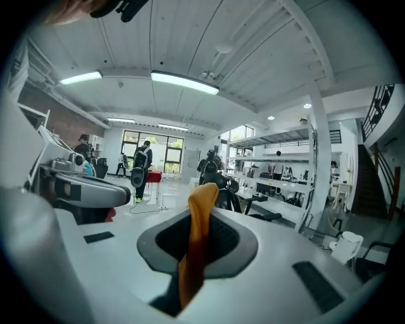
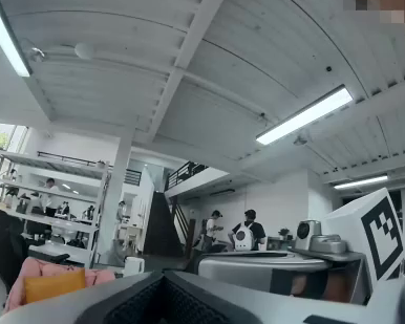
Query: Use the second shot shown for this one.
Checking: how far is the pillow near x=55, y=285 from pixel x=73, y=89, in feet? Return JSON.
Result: {"answer_ft": 8.1}
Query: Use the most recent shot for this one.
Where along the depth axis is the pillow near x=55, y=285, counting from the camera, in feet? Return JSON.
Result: {"answer_ft": 1.5}
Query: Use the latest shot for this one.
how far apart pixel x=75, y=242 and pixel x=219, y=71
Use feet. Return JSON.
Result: {"answer_ft": 10.7}
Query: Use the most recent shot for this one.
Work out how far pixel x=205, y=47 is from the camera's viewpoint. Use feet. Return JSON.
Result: {"answer_ft": 4.8}
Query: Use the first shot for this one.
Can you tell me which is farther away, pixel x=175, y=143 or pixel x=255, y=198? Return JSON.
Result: {"answer": "pixel x=175, y=143"}
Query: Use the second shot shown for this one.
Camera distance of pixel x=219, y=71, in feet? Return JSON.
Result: {"answer_ft": 5.6}
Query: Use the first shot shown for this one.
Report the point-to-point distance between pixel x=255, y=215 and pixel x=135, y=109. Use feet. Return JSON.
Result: {"answer_ft": 15.0}
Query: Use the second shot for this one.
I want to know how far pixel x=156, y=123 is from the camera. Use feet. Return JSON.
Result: {"answer_ft": 7.7}
